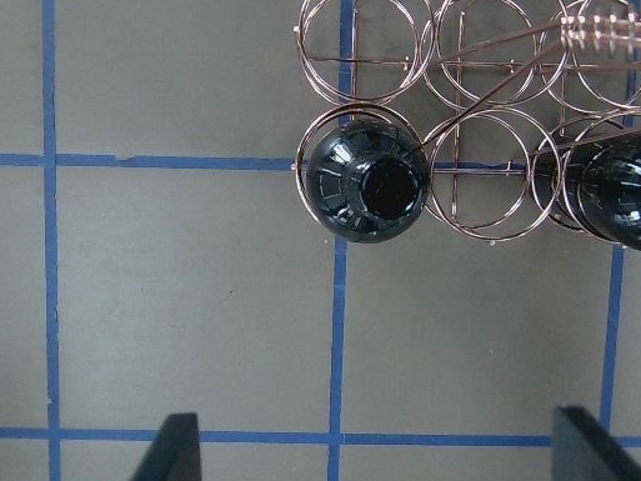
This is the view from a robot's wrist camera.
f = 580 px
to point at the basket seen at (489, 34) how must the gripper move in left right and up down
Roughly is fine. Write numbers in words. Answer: twelve centimetres to the right / seventeen centimetres up
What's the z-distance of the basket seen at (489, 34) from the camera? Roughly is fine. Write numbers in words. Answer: forty-eight centimetres
